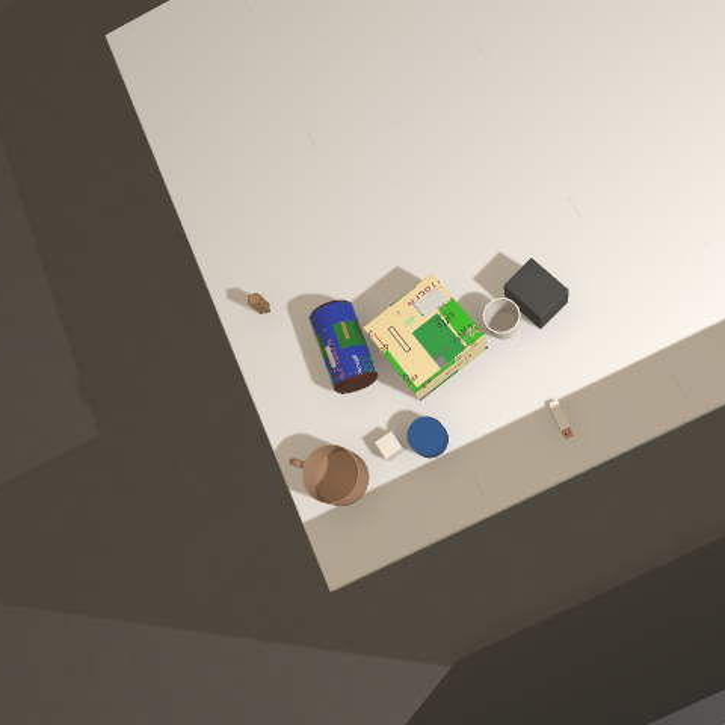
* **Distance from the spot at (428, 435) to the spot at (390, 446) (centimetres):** 5.7
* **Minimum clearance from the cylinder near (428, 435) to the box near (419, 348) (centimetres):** 3.0
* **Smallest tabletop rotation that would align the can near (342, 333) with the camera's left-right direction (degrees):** 70
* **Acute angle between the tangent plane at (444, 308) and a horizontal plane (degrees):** 0
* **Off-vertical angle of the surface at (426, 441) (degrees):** 90
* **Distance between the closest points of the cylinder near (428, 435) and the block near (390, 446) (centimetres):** 1.1
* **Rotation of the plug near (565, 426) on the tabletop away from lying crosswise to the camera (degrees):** 69
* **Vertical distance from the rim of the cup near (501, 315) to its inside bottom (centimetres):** 4.7
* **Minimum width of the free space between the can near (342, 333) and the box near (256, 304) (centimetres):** 7.8
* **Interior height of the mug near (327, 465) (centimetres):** 6.2
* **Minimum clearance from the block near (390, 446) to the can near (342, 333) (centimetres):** 7.8
